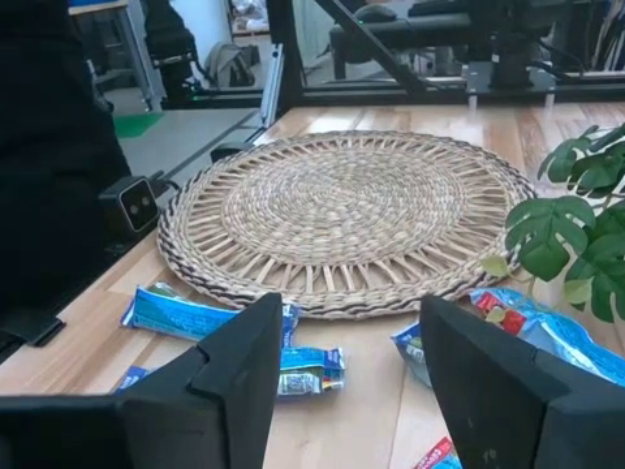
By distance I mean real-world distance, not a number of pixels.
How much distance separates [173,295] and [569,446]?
323mm

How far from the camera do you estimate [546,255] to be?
26.5 centimetres

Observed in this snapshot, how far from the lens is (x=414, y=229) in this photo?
0.38m

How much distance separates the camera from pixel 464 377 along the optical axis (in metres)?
0.08

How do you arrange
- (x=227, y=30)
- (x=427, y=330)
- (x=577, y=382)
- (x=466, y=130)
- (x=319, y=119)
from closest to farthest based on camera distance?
(x=577, y=382) < (x=427, y=330) < (x=466, y=130) < (x=319, y=119) < (x=227, y=30)

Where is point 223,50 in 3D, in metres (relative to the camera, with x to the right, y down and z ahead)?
(-0.824, -1.701, 3.888)

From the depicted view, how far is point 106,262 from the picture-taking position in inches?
17.05

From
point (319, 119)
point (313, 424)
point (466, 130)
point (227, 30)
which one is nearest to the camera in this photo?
point (313, 424)

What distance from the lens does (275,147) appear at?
1.903ft

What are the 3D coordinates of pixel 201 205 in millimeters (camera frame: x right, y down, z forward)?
(-122, -32, 461)

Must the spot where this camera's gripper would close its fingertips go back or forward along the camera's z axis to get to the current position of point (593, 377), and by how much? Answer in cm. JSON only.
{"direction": "back", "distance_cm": 4.5}

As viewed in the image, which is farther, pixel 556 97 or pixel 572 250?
pixel 556 97

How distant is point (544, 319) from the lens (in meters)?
0.26

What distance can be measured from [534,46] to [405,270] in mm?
493

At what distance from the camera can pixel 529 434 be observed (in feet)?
0.20

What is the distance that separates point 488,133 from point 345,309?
0.38 meters

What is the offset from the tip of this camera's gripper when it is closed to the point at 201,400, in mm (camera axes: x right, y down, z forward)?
(-25, 3, -53)

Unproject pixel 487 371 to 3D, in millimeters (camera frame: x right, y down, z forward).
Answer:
(30, 24, 73)

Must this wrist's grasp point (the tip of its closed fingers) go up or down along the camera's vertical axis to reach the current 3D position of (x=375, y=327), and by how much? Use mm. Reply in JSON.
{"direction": "down", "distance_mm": 47}

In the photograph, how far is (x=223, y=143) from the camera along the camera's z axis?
0.63m

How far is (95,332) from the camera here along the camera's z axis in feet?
1.06

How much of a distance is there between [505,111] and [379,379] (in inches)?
20.59

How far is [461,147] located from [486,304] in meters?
0.29

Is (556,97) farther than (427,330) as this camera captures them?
Yes

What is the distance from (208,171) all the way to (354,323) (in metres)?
0.32

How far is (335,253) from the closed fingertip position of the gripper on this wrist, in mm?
256

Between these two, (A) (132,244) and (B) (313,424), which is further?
(A) (132,244)
